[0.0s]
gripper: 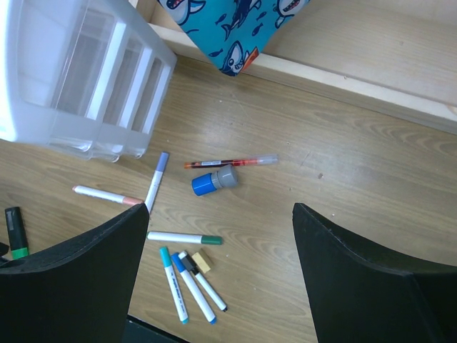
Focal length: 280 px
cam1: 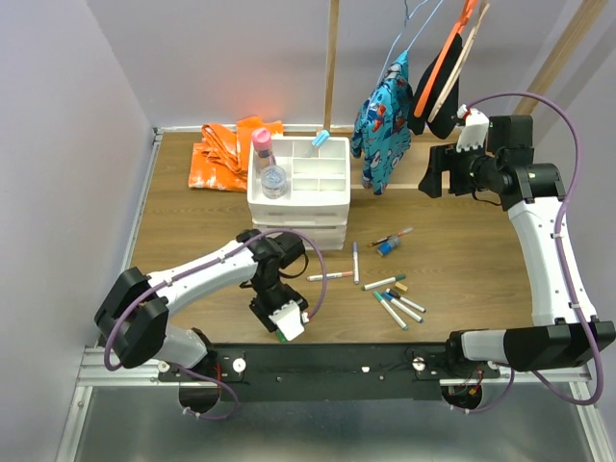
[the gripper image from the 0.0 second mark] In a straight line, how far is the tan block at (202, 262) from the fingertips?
Looks like 29.3cm.

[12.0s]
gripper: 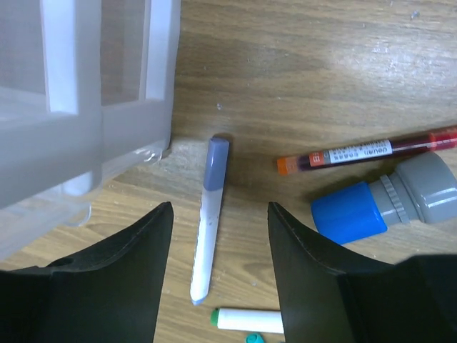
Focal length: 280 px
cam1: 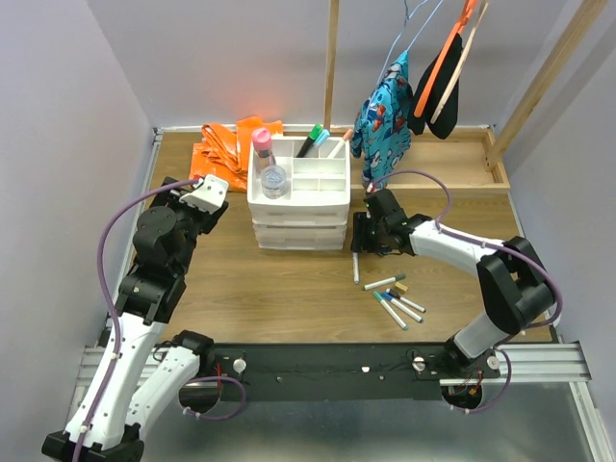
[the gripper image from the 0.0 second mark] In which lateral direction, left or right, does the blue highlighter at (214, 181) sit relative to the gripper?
Confirmed: left.

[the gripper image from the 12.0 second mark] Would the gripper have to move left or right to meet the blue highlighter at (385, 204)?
right

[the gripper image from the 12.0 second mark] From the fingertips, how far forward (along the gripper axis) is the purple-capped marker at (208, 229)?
That'd be 0.9cm.

